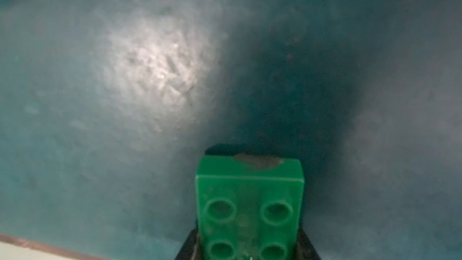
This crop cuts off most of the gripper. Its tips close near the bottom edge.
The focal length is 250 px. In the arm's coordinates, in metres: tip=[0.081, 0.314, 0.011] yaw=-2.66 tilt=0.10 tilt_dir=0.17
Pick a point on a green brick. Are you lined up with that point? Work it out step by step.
Green brick: at (248, 189)
Where the gripper would land: (240, 246)
Error right in the image ≈ 0.003 m
Error up in the image ≈ 0.033 m
Image right, in the arm's axes = (cos(yaw), sin(yaw)) = (cos(-2.66), sin(-2.66)) = (-0.886, -0.463)
Image up, in the arm's axes = (-sin(yaw), cos(yaw)) = (0.463, -0.886)
Move = error right × image right + error up × image up = 0.003 × (-0.886, -0.463) + 0.033 × (0.463, -0.886) = (0.013, -0.031) m
New position = tip + move = (0.081, 0.314) + (0.013, -0.031) = (0.094, 0.283) m
Distance to move = √(0.013² + (-0.031)²) = 0.034 m
Lined up (within 0.02 m)? 0.034 ≥ 0.02, so no
